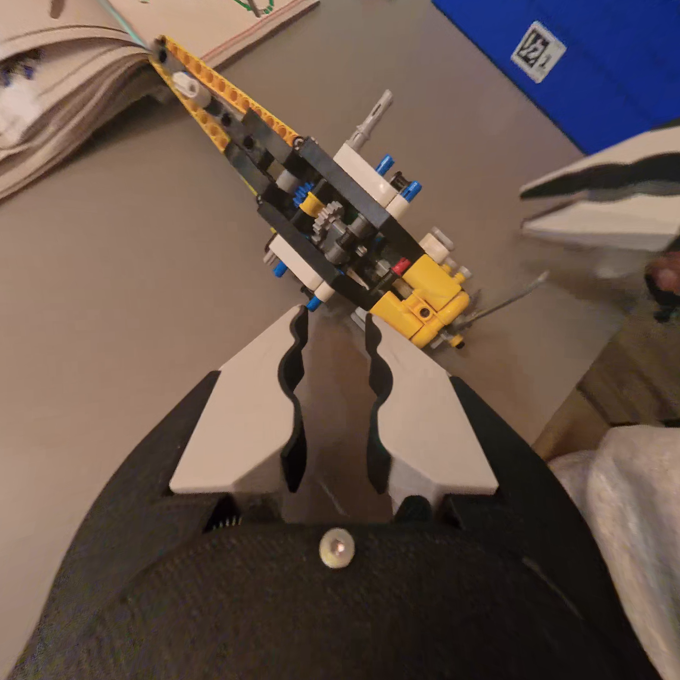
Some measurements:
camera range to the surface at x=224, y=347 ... 0.151 meters
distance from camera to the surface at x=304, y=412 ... 0.152 meters
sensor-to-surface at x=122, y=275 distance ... 0.149 meters
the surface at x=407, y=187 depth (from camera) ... 0.133 meters
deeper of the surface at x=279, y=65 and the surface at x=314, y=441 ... The surface at x=279, y=65
